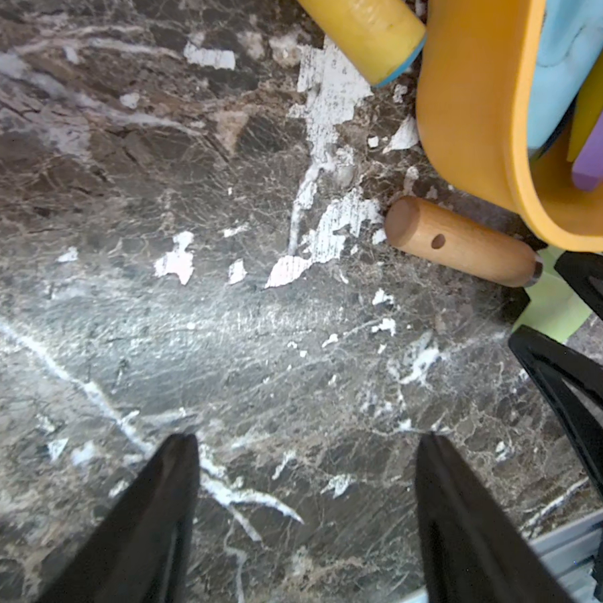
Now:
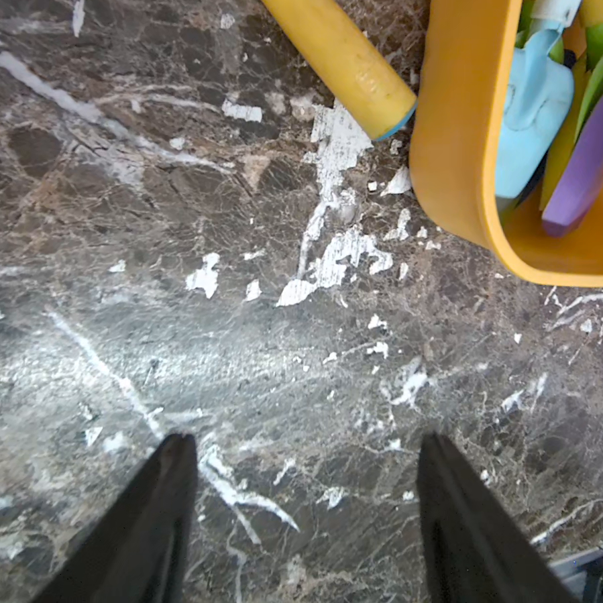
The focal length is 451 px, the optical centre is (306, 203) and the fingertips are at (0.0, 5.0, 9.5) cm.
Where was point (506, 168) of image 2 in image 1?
[535, 113]
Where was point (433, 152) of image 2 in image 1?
[446, 97]
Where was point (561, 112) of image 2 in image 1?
[598, 41]
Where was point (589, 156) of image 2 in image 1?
out of view
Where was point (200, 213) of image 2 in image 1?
[165, 185]
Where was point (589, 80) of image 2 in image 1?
out of view
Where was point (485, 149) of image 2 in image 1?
[516, 92]
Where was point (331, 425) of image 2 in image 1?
[333, 412]
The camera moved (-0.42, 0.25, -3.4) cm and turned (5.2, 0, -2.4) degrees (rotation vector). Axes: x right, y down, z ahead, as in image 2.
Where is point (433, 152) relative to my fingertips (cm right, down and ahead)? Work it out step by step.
Same point in image 1: (446, 97)
Lens distortion: small
With the camera's turn undone = (446, 97) rotated by (-5.2, 0, 2.4) degrees = (447, 145)
Shift in x = 447 - 433 = 14 px
Pixels from centre = 447 - 306 = 141 px
Depth = (focal length * move right - pixels from centre * move ahead) / shift = (451 * (-0.42) - 141 * (-3.4)) / 14 = (-189.42 - (-479.4)) / 14 = 289.98 / 14 = 20.7 cm
Right of the camera ≈ 5.9 cm
Down from the camera ≈ -2.2 cm
Offset = (right, down, depth) - fingertips = (5.9, -2.2, 20.7) - (0.0, 5.0, 9.5) = (5.9, -7.2, 11.2) cm
If I closed now, would that point be between the fingertips? no
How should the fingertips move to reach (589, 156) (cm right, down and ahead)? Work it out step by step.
Same point in image 1: out of view, so can't triangulate
Depth ≈ 22.2 cm
Right of the camera = (x - centre x) * depth / focal length = (589 - 306) * 22.2 / 451 = 13.9 cm
Down from the camera = (y - centre y) * depth / focal length = (156 - 203) * 22.2 / 451 = -2.3 cm
Offset = (right, down, depth) - fingertips = (13.9, -2.3, 22.2) - (0.0, 5.0, 9.5) = (13.9, -7.3, 12.7) cm
If I closed now, would that point be between the fingertips? no
